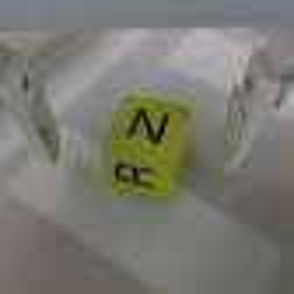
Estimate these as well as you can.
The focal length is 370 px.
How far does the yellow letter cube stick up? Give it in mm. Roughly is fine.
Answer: 36 mm
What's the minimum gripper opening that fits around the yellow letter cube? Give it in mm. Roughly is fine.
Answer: 35 mm
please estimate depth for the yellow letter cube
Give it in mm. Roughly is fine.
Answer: 168 mm
